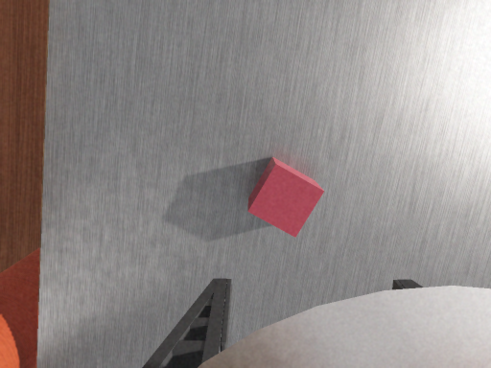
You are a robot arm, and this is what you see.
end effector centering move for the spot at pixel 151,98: 83 millimetres left, then 56 millimetres up
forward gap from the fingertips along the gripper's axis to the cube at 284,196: 109 millimetres
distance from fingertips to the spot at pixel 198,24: 186 millimetres
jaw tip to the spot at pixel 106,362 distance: 237 millimetres
